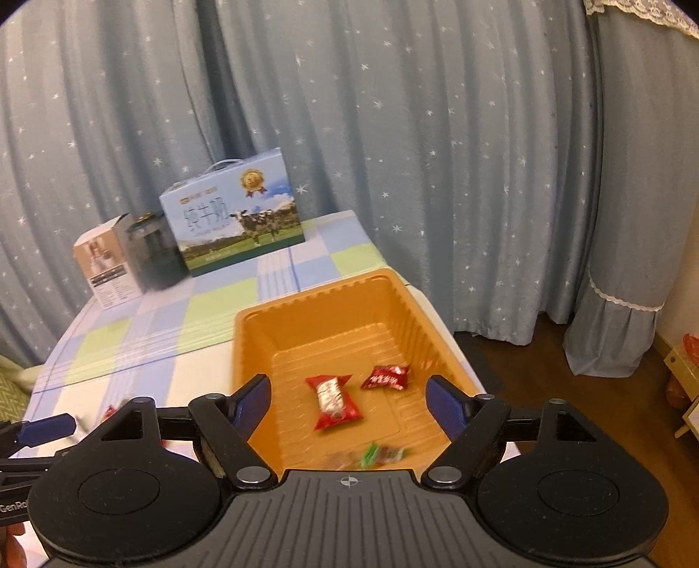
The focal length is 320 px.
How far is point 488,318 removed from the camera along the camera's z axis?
1282mm

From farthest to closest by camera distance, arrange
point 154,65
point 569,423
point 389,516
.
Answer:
1. point 154,65
2. point 569,423
3. point 389,516

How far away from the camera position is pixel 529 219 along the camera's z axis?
38.12 inches

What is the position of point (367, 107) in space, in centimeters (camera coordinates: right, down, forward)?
(4.8, -50.9, 74.4)

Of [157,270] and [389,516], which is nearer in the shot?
[389,516]

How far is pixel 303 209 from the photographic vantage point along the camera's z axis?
2.833 ft

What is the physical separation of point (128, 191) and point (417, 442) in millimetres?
932

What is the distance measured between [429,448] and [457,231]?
0.944 m

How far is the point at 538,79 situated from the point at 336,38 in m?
0.601

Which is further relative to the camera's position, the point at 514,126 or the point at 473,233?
the point at 473,233

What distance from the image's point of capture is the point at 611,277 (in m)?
0.859

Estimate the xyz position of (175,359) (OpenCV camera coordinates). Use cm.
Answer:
(-27.3, 8.9, 46.0)

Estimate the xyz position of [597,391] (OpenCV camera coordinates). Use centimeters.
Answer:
(101.4, 36.1, 101.3)

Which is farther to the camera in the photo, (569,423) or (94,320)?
(94,320)

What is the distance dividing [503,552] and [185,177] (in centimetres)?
85.6

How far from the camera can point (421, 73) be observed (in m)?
0.737

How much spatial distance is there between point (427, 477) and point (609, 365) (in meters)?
1.431

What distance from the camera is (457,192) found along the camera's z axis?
99.9 cm

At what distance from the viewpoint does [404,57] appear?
67.9 cm

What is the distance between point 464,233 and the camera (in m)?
1.093

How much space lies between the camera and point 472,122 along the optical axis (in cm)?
85.1

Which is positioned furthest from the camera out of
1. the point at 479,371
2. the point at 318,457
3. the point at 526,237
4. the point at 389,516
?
the point at 479,371

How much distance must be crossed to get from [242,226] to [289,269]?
0.153 meters
